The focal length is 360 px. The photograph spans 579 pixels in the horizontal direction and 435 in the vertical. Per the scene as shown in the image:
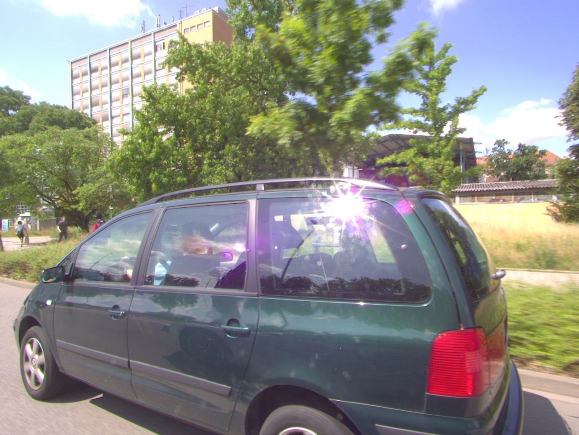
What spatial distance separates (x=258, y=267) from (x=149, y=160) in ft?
45.7

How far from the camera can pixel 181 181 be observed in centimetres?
1552

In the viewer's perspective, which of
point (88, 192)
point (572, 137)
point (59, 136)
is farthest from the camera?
point (59, 136)

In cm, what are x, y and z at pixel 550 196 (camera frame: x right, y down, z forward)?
(1547, -121, 2085)

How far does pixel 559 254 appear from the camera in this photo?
339 inches

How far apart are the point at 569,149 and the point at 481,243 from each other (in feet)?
50.4

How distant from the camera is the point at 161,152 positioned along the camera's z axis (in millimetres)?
16949

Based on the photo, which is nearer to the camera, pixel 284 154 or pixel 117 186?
pixel 284 154

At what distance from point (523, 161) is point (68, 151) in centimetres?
8275

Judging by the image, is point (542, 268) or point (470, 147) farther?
point (470, 147)

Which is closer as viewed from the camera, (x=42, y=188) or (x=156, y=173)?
(x=156, y=173)

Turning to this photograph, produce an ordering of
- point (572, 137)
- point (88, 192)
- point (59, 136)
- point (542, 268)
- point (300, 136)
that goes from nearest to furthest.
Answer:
point (300, 136)
point (542, 268)
point (572, 137)
point (88, 192)
point (59, 136)

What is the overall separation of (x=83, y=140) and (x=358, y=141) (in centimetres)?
2520

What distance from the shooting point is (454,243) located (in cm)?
146

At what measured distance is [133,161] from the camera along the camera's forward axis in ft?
51.1

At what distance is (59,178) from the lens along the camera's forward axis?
28.2m

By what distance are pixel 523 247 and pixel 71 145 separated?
27796 millimetres

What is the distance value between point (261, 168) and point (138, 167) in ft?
18.7

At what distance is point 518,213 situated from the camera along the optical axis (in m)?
21.6

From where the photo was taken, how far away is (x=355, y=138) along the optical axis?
4.61 metres

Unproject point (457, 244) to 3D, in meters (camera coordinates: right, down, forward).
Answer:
(0.69, 0.11, 1.45)

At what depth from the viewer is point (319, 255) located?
2.11 m

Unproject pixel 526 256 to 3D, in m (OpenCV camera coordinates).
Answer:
(6.44, 1.01, 9.53)
